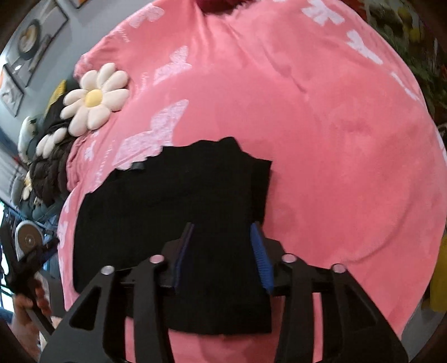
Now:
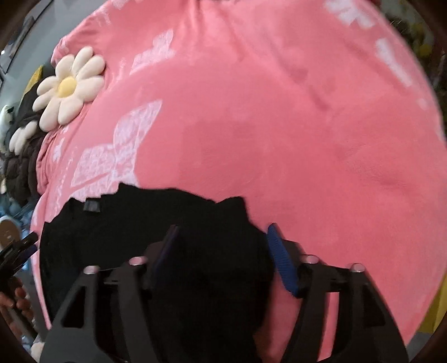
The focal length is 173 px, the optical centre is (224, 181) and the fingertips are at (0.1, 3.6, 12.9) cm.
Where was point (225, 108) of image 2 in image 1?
[237, 102]
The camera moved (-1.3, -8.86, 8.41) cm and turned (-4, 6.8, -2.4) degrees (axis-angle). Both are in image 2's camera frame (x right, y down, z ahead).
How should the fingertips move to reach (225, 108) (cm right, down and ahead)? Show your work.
Same point in image 1: (237, 102)
Lens distortion: too large to triangulate
Depth by eye: about 24.8 cm
Right of the camera: about 0.1 cm
Down from the camera: about -11.2 cm
From the fingertips = (right, down, depth) - fingertips = (0.1, -11.2, 24.8) - (0.1, 3.6, 12.9) = (0.0, -14.8, 11.9) cm
Between the fingers? no
